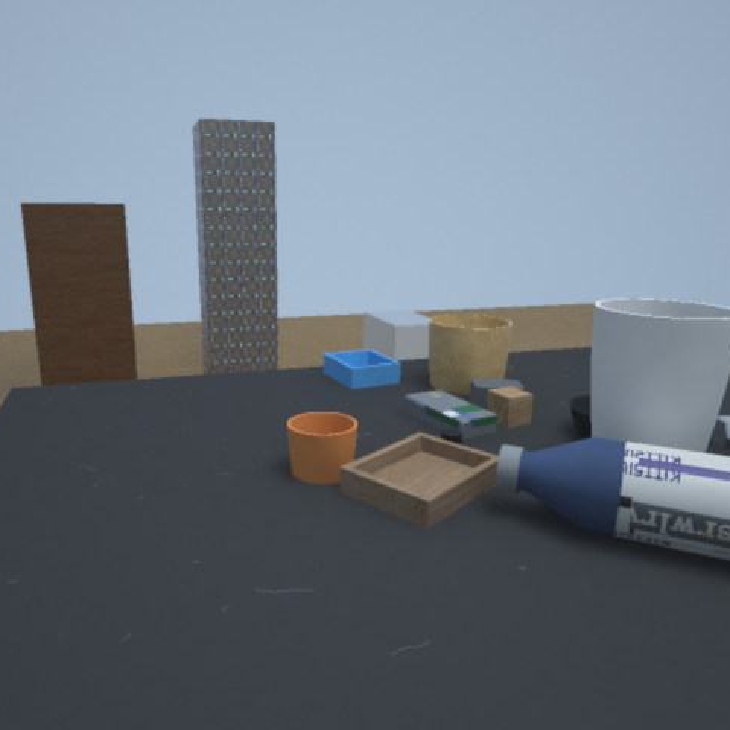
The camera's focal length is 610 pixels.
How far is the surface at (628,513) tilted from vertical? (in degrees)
5 degrees
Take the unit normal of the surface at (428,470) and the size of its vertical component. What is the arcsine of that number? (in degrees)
90 degrees
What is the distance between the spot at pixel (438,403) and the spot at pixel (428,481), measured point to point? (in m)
0.147 m
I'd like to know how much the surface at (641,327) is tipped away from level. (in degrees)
88 degrees
